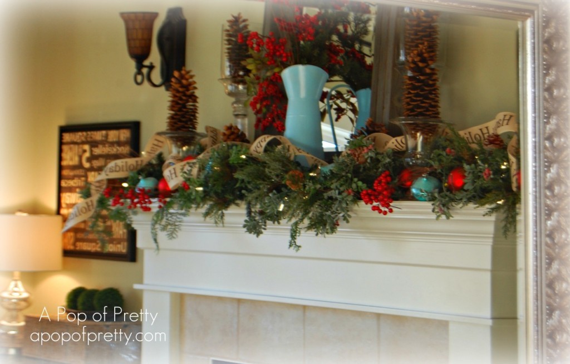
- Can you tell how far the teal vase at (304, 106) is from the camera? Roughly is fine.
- 2.6 meters
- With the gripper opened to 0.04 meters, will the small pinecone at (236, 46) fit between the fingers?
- No
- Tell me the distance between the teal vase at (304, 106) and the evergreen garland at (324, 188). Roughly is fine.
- 0.3 meters
